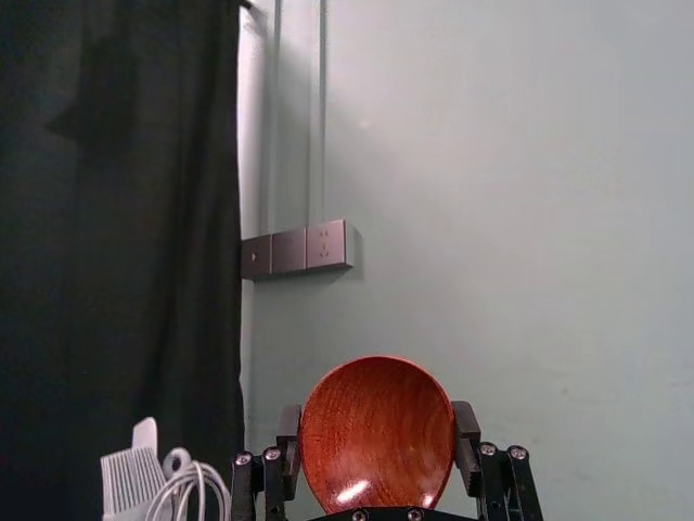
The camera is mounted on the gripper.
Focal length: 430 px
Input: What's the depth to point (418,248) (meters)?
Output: Point (418,248) sits about 0.773 m away.
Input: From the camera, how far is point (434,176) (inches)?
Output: Roughly 30.7 in.
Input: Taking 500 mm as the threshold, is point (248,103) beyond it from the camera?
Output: Yes.
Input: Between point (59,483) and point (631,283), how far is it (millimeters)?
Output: Estimated: 939 mm.
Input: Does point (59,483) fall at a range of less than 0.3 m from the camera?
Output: No.
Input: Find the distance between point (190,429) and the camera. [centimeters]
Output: It's 82.9 cm away.
